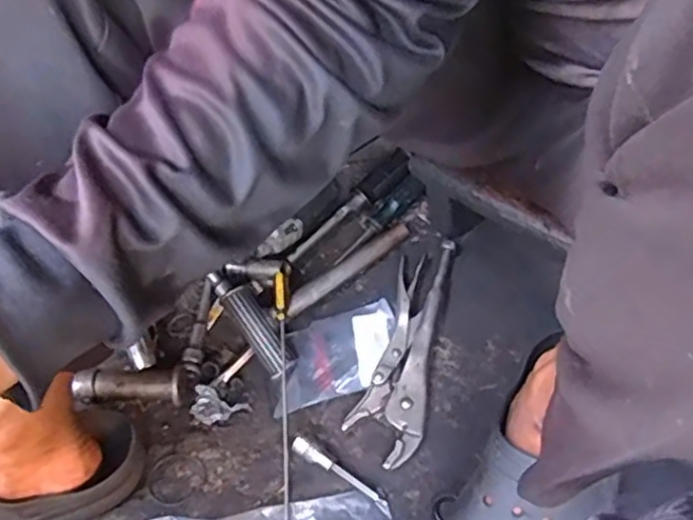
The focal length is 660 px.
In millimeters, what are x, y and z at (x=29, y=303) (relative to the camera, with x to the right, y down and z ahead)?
(-108, 15, 227)

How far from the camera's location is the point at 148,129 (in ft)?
0.89

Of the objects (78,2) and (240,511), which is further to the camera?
(240,511)

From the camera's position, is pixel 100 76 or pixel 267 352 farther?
pixel 267 352

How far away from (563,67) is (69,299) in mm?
321

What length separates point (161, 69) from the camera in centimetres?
28.5

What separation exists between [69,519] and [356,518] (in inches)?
9.56

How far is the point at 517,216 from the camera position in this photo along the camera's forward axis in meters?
0.62

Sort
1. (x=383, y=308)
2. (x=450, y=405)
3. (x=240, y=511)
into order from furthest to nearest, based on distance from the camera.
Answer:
(x=383, y=308), (x=450, y=405), (x=240, y=511)

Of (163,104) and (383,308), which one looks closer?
(163,104)

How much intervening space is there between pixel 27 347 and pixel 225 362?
0.48 m

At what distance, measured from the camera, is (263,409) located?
2.138ft

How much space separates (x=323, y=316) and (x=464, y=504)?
254 millimetres

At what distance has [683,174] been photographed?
16.9cm

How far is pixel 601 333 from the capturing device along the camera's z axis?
0.24 m

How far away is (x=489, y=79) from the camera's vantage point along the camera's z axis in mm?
492

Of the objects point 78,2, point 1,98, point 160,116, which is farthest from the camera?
point 1,98

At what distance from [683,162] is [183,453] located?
541mm

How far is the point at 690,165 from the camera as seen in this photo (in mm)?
165

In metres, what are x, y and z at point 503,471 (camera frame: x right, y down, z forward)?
(0.118, 0.160, 0.500)

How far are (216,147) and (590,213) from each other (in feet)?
0.49

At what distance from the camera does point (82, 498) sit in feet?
1.82

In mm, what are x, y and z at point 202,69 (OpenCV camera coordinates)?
(-62, -82, 284)
